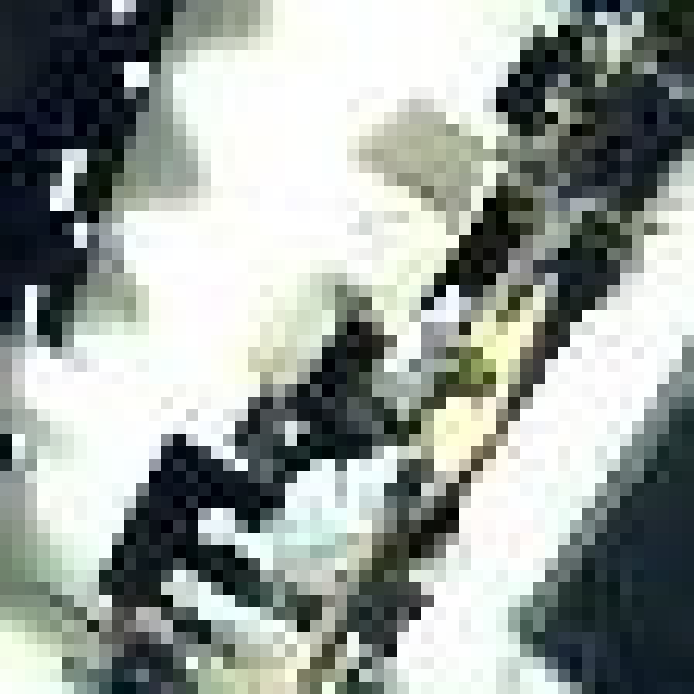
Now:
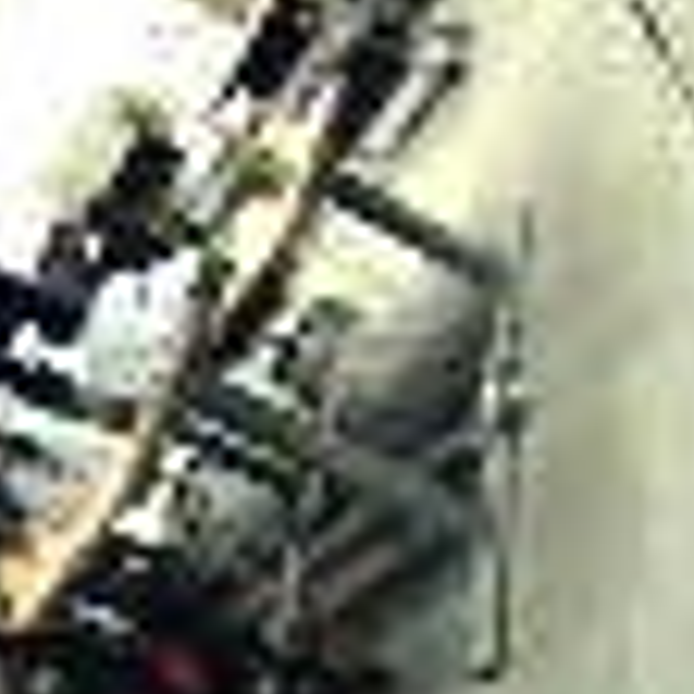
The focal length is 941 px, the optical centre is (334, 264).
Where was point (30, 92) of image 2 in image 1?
[242, 266]
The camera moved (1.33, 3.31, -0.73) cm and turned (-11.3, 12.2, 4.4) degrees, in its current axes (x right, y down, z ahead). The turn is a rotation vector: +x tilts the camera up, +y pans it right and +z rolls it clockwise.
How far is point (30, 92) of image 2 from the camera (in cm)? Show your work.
In image 1: (242, 266)
Lens distortion: too large to triangulate
Depth ~ 679.3 cm
